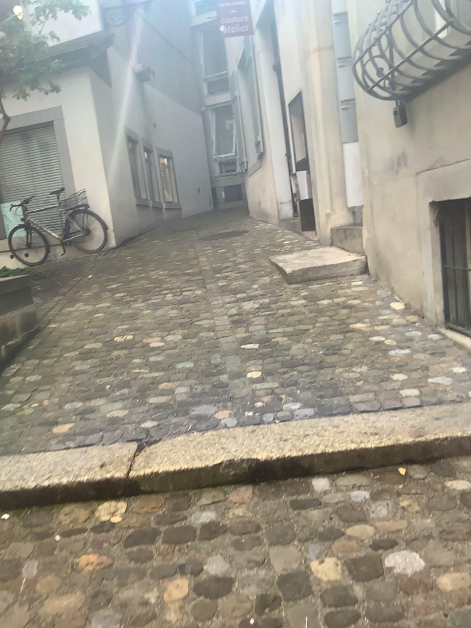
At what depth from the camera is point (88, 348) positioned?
11.0 ft

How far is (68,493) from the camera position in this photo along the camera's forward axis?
2027 mm

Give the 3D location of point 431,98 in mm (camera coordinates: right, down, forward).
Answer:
(1048, -1109, 2758)

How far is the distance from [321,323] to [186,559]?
1925mm

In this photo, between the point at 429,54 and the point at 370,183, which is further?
the point at 370,183

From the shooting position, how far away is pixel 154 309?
3982mm

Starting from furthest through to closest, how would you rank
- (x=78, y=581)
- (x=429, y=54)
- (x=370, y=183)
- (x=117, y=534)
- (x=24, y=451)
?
(x=370, y=183) > (x=429, y=54) > (x=24, y=451) > (x=117, y=534) > (x=78, y=581)

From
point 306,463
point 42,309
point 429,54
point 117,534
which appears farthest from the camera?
point 42,309

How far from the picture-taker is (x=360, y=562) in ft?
5.24

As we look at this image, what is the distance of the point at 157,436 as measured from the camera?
2.27 m

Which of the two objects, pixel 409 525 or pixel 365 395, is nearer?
pixel 409 525

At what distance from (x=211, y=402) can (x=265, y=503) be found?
731mm

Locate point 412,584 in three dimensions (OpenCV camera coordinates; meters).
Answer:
(0.51, 0.80, 1.50)

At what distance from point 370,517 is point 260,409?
77 centimetres

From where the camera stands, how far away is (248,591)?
1.55 m

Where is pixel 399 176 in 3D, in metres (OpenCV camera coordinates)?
(1.04, -0.82, 3.28)

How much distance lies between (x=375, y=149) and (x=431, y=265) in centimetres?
106

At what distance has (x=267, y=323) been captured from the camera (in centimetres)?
343

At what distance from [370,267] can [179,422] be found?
2.37 metres

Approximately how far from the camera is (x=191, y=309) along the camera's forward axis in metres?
3.89

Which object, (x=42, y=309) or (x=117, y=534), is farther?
(x=42, y=309)

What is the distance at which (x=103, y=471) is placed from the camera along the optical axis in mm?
2059

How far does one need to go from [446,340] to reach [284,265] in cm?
192
